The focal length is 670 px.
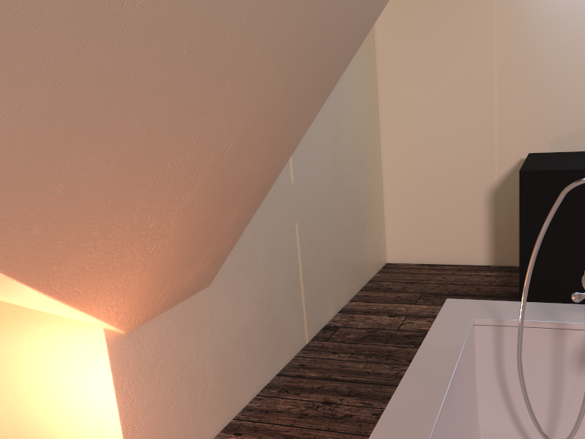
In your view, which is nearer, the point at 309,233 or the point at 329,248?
the point at 309,233

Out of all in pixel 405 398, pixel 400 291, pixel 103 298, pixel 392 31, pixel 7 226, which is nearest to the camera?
pixel 7 226

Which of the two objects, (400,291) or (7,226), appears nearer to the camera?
(7,226)

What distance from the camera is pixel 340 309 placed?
12.3 feet

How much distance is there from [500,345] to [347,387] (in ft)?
4.32

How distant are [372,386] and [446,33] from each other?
2.44 metres

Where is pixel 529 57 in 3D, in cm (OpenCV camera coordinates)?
(142, -97, 407)

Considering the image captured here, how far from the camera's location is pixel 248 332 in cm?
267

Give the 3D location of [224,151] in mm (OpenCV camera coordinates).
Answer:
(-162, -161, 1624)

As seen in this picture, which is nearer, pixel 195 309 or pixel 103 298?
pixel 103 298

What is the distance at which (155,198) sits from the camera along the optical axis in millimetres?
1457

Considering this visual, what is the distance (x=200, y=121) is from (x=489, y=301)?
0.83 meters

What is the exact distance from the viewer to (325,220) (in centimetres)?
350

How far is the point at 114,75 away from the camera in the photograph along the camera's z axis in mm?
1026

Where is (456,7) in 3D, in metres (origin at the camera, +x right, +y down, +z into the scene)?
(1.00, -1.29, 4.17)

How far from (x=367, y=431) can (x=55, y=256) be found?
1515 mm

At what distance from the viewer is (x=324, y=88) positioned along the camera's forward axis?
1968 mm

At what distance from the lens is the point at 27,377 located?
2.00 metres

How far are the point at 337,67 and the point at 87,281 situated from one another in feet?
3.08

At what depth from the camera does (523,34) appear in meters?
4.06

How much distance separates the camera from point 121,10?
3.09 feet

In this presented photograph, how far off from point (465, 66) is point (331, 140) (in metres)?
1.20

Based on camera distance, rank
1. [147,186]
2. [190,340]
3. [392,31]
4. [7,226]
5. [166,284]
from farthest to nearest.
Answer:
[392,31] → [190,340] → [166,284] → [147,186] → [7,226]
